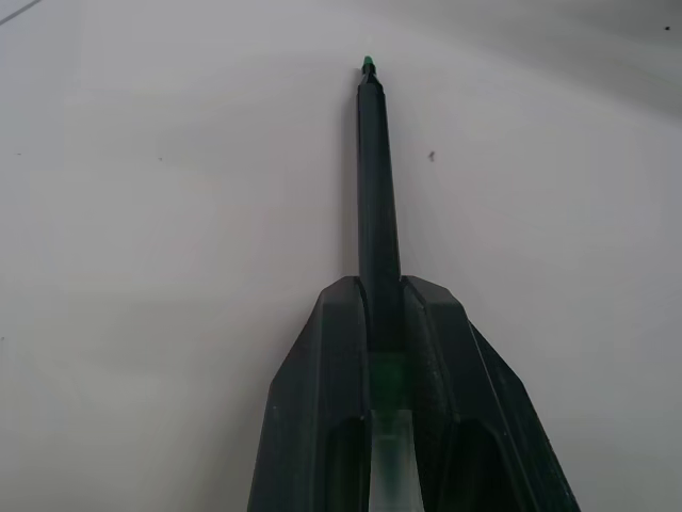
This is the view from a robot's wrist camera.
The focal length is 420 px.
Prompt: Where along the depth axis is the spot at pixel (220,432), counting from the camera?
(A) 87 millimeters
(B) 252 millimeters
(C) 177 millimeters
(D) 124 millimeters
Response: A

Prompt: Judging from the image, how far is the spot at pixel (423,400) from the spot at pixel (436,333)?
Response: 11 millimeters.

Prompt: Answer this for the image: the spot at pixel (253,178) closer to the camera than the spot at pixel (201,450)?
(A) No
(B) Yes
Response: A

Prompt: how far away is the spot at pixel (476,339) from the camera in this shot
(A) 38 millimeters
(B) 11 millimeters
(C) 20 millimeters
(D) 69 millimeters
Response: D

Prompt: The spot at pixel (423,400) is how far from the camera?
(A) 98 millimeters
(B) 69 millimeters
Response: B

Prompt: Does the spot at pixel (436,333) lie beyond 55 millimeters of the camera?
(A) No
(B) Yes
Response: B

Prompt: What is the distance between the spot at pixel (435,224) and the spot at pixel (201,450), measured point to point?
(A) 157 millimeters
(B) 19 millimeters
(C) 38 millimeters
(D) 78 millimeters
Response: D

